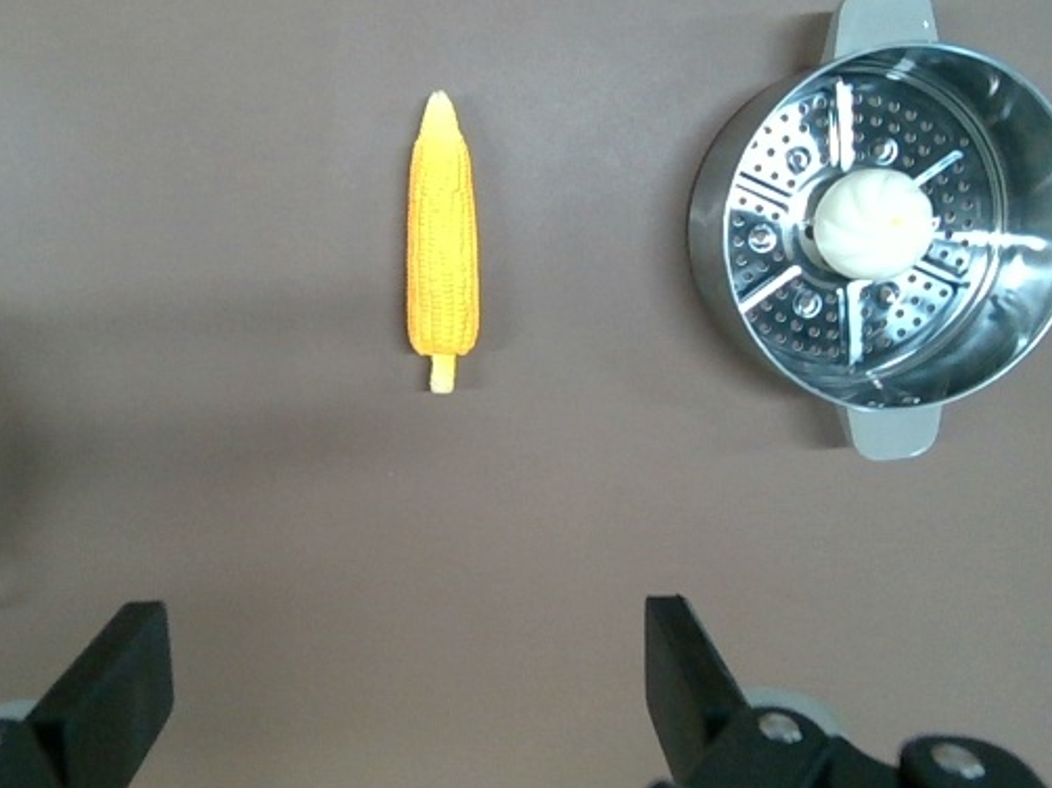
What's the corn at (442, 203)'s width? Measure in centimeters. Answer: The width across the corn at (442, 203) works out to 4.5 centimeters.
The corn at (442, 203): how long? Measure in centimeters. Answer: The object referred to as the corn at (442, 203) is roughly 20.6 centimeters long.
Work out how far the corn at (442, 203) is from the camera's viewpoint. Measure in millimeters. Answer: From where the picture was taken, the corn at (442, 203) is about 536 millimeters away.
